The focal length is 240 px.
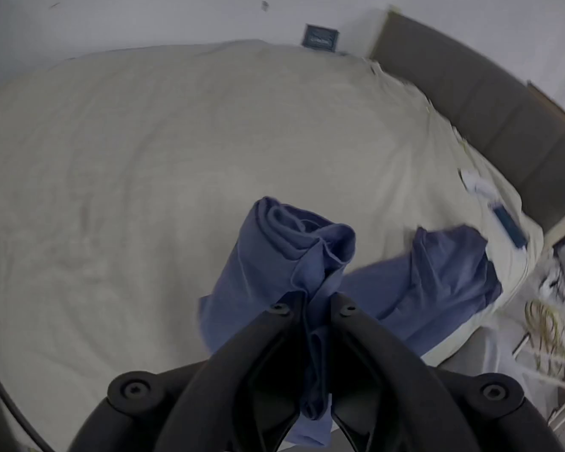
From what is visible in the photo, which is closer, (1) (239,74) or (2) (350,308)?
(2) (350,308)

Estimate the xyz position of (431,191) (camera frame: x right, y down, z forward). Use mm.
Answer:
(318, -67, 446)

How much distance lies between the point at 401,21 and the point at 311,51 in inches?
17.16

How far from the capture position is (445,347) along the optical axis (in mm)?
286

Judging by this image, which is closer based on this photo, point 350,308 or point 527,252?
point 350,308

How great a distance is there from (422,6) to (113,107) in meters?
1.499

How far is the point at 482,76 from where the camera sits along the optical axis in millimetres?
462

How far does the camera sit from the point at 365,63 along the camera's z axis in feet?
2.786

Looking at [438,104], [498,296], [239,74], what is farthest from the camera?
[438,104]

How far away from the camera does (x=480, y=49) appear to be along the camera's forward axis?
1.015 m

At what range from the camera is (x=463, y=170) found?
0.478 metres

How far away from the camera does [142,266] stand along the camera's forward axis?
0.919ft

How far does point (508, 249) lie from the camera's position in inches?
15.43

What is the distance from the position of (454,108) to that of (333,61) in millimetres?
511

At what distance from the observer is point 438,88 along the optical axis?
2.083ft

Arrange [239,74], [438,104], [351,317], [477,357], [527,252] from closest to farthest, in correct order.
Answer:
1. [351,317]
2. [477,357]
3. [527,252]
4. [239,74]
5. [438,104]

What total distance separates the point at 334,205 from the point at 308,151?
0.130 m

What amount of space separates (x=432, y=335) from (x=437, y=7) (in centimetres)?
159.9

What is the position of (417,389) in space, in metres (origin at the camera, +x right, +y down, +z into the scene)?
(0.032, 0.045, 0.048)

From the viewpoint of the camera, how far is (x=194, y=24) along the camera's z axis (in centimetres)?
72.4

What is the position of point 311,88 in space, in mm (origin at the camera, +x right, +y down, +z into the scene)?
(73, -388, 605)

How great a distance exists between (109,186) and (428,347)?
52.8 centimetres

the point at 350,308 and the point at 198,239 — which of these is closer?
the point at 350,308
